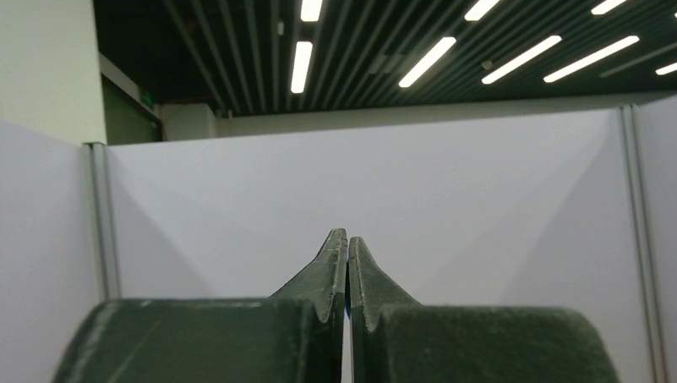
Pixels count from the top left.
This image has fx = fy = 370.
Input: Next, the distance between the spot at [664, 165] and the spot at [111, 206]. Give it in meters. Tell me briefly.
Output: approx 1.20 meters
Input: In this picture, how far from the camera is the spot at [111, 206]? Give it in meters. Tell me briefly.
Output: Looks like 0.70 meters.
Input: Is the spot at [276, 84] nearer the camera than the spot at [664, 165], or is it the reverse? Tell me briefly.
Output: It's the spot at [664, 165].
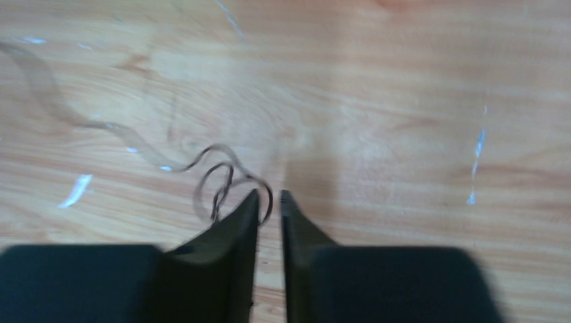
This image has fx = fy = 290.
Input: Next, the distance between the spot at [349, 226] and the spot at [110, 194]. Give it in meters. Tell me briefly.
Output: approx 0.16 meters
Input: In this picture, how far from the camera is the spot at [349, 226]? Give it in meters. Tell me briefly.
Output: Looks like 0.18 meters.
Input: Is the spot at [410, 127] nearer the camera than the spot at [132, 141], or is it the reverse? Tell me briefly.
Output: It's the spot at [410, 127].
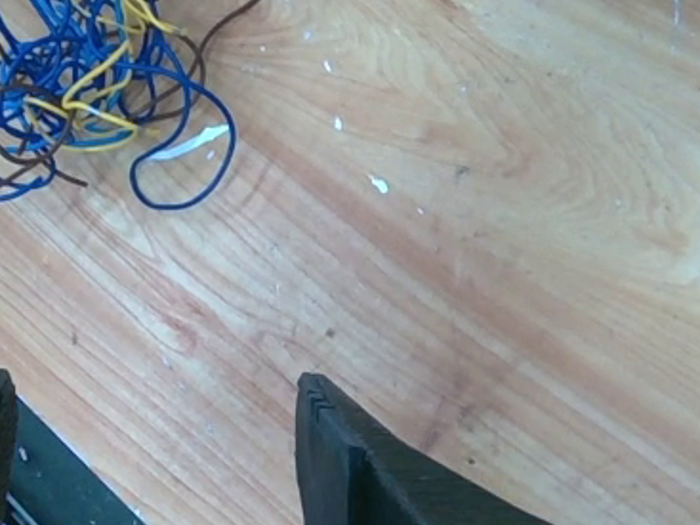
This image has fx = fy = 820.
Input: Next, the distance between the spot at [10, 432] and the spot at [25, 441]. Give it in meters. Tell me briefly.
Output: approx 0.17 meters
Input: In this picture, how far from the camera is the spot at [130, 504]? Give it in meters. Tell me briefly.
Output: Looks like 0.27 meters.
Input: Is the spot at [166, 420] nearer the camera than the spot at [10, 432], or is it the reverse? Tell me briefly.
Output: It's the spot at [10, 432].
